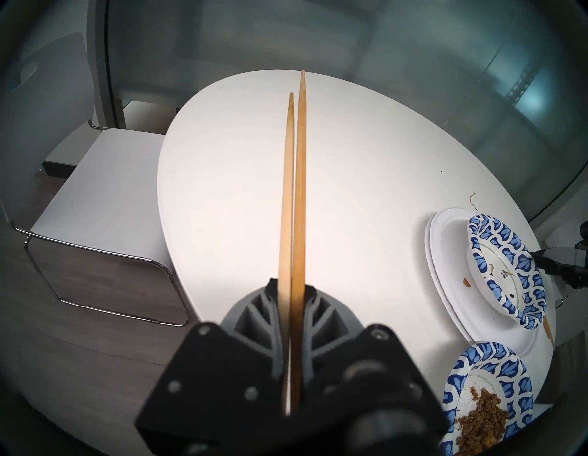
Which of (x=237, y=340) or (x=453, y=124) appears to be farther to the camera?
(x=453, y=124)

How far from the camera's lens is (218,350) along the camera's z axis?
0.227 feet

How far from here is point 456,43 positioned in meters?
0.609

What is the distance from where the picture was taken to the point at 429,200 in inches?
15.29

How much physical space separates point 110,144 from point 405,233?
835 mm

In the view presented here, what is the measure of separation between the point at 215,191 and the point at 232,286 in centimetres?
11.7

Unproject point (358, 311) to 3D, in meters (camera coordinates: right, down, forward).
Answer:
(0.067, 0.086, 0.220)

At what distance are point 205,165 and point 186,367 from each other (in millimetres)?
260

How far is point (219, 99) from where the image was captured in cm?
38.2

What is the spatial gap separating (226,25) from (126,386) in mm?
1258

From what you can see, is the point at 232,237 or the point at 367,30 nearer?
the point at 232,237

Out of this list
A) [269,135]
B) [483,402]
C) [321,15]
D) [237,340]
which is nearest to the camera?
[237,340]

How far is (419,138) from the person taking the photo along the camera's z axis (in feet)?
1.846

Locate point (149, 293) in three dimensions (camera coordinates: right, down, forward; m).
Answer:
(-0.570, 0.267, 0.827)

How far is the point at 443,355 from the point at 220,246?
26.5 centimetres

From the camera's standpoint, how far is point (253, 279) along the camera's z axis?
0.208 m

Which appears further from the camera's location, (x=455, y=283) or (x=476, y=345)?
(x=455, y=283)

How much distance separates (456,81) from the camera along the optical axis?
72.0cm

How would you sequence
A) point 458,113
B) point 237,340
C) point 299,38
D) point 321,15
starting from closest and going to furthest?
1. point 237,340
2. point 321,15
3. point 299,38
4. point 458,113

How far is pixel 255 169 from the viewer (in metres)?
0.298

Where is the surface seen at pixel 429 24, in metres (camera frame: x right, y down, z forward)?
(0.459, -0.675, 0.581)

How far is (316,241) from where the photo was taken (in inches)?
10.12

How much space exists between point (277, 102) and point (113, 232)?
467 millimetres
